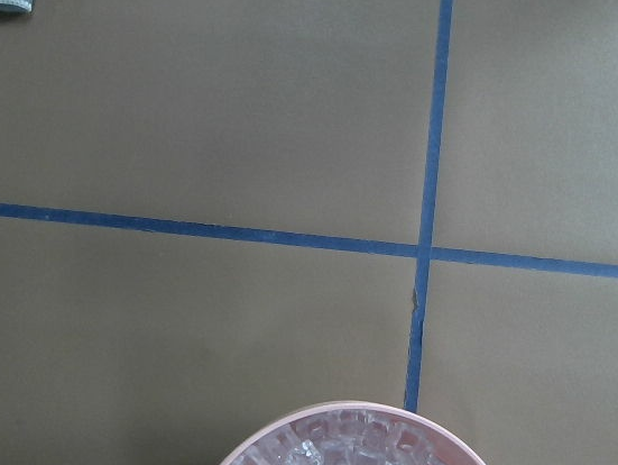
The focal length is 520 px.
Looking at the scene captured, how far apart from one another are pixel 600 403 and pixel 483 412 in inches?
3.68

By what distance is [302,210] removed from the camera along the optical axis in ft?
1.323

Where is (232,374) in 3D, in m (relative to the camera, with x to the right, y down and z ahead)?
(-0.058, 0.108, 0.392)

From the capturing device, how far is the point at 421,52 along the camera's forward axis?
41.5cm

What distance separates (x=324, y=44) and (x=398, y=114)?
8.1 cm

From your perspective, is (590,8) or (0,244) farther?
(590,8)

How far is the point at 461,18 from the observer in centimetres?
41.9

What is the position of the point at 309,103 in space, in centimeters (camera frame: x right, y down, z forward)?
(0.0, -10.1, 40.9)

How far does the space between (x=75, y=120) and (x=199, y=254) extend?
14.0 cm

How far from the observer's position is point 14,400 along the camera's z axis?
0.385 metres

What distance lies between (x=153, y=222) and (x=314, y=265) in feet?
0.420

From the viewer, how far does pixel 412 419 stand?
30.2 centimetres

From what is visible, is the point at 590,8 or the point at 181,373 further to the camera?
the point at 590,8

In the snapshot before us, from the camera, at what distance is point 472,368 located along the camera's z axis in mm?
399

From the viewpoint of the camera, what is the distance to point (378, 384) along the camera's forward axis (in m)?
0.396

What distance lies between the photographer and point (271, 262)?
0.400 meters

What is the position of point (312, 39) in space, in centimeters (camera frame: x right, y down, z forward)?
(0.3, -15.3, 41.3)

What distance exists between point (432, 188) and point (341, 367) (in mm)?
157

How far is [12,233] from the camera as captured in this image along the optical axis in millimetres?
394

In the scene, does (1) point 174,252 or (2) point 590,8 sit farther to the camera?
(2) point 590,8

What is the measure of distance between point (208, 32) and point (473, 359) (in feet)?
1.082
